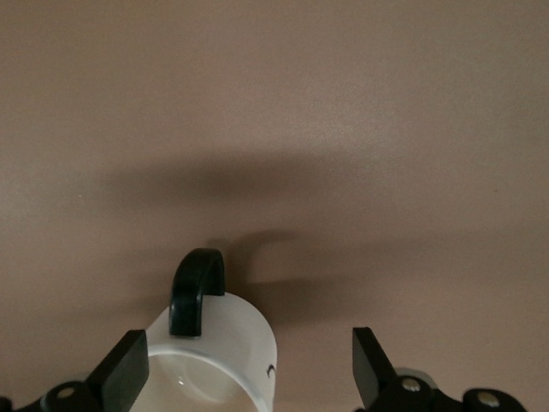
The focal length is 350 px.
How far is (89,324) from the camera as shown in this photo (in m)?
0.255

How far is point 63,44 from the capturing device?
0.232 m

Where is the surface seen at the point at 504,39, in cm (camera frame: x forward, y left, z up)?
(21.7, -14.3, 10.3)

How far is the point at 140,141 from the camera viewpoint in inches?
9.36

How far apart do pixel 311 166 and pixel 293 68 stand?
64mm

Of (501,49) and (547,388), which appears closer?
(501,49)

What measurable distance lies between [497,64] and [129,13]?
23.7cm

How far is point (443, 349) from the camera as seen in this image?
243 mm

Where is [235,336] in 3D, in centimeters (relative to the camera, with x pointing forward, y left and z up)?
(19.6, 2.2, -7.3)

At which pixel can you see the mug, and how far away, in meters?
[240, 327], 0.208 meters

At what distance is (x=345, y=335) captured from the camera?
24.6 cm

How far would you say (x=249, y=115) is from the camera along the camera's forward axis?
23.2 cm

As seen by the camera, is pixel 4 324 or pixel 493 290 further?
pixel 4 324

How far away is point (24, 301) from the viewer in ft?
0.841

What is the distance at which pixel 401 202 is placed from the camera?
0.233 m

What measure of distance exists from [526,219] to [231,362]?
20.6 centimetres

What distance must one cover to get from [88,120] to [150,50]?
64 mm
